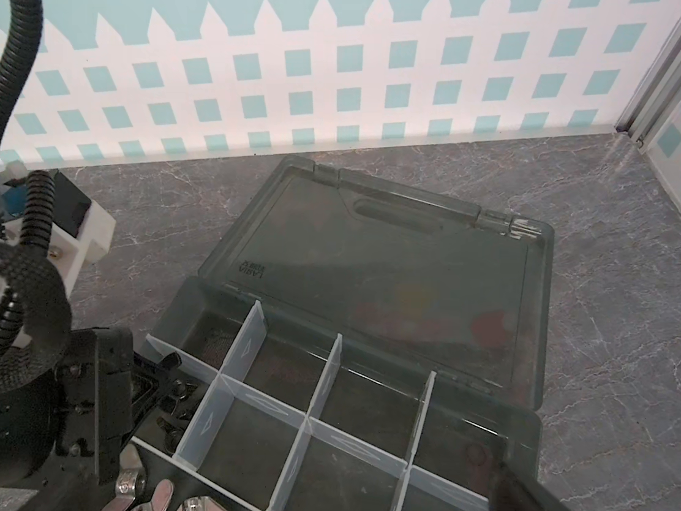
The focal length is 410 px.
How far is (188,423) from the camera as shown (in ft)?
1.093

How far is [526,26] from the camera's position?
0.476 m

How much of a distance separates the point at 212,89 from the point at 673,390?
535mm

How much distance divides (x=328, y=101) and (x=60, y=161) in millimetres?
379

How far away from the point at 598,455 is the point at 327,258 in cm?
26.6

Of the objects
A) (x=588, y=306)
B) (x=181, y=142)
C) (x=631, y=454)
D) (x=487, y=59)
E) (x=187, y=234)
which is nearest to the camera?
(x=631, y=454)

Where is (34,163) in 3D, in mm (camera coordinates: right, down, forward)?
(-446, -124, 550)

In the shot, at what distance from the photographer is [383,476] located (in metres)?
0.316

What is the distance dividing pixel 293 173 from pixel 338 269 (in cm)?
14.0

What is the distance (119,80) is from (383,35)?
12.61 inches

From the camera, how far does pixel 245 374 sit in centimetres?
35.1

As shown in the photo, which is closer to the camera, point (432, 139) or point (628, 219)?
point (628, 219)

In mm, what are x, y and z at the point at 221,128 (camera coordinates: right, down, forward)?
(-163, -159, 541)

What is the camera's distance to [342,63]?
0.489 meters

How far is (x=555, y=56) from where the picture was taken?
0.505m

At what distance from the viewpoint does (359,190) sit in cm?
48.0

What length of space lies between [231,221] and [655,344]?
416 mm

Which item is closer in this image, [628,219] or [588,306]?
[588,306]

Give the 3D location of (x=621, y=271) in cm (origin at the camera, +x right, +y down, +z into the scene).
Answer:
(26.4, 1.5, 42.8)

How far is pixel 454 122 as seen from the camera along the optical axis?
559 millimetres

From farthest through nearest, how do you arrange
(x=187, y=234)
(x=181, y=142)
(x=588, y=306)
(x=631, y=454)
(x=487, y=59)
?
1. (x=181, y=142)
2. (x=487, y=59)
3. (x=187, y=234)
4. (x=588, y=306)
5. (x=631, y=454)

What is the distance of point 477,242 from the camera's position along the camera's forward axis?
445 mm

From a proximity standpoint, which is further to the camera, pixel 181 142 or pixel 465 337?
pixel 181 142
